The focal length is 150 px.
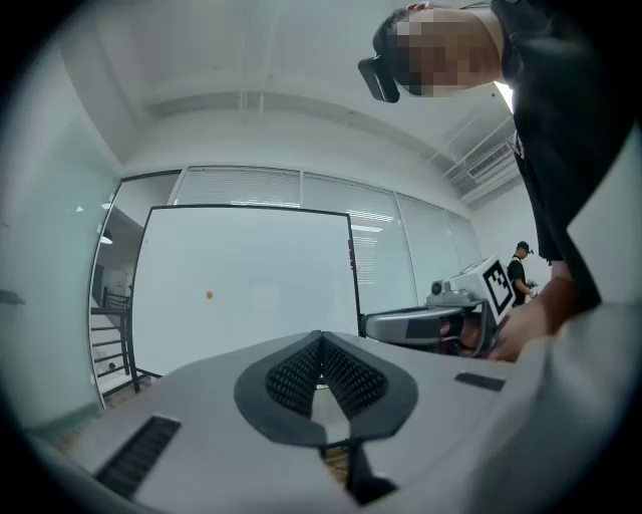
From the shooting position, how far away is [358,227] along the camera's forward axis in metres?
1.355

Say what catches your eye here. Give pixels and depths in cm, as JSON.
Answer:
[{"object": "whiteboard", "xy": [262, 332], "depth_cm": 60.8}, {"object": "magnet", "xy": [209, 295], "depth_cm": 58.6}]

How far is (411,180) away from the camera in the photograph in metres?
1.873

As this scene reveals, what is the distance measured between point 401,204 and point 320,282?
5.010 ft

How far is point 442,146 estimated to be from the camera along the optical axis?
176.3cm

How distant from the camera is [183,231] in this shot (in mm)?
619

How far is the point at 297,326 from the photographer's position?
2.152 ft

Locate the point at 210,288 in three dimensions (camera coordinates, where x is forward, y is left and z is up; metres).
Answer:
(0.596, 0.509, -0.147)

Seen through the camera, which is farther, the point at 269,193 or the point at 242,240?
the point at 269,193

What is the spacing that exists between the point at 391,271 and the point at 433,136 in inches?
91.31

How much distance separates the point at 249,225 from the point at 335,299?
579 mm

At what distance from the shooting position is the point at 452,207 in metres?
2.093

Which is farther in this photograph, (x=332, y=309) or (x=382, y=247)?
(x=382, y=247)

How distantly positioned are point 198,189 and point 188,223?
68.6cm

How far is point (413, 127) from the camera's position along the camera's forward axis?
5.227 ft

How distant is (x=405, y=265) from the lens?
139.8 cm

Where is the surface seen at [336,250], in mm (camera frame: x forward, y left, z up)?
(812, -84, 34)
